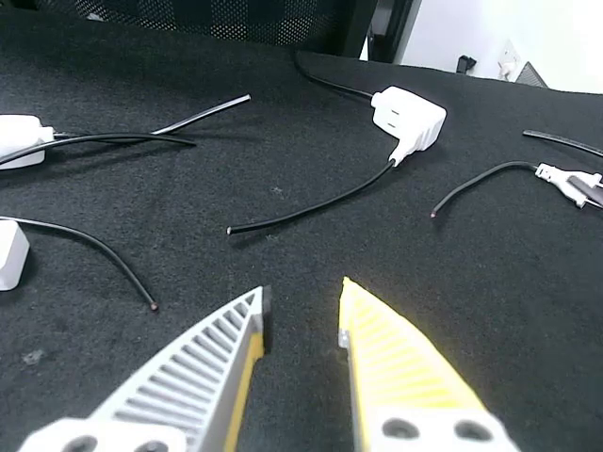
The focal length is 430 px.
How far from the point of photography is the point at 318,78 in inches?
14.18

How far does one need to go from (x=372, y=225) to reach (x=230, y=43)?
0.23 metres

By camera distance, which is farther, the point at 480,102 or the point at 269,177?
the point at 480,102

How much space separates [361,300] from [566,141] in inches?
11.80

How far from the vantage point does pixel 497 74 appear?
1.46 metres

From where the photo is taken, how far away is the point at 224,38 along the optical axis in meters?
0.42

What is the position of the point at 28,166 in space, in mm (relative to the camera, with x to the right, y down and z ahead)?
(-156, -32, 255)

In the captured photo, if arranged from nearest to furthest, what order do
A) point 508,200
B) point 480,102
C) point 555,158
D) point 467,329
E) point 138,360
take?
point 138,360
point 467,329
point 508,200
point 555,158
point 480,102

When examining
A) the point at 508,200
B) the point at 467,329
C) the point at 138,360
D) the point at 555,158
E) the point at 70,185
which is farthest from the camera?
the point at 555,158

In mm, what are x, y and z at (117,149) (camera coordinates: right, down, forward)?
(-112, -46, 274)

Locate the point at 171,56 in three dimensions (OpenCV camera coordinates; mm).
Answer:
(-101, -136, 357)

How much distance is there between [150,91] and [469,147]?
0.24 meters

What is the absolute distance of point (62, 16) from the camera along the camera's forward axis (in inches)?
14.95

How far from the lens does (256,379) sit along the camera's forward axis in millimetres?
187

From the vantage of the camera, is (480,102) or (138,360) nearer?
(138,360)

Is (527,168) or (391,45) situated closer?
(527,168)

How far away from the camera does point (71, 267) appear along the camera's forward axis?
0.21 m

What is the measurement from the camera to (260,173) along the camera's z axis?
0.905 ft

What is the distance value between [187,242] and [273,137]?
0.11m

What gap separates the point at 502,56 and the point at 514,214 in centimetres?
138.6

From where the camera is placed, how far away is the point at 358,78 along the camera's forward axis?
0.37 metres

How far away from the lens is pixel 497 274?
24.5 cm

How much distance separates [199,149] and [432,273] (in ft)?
0.55
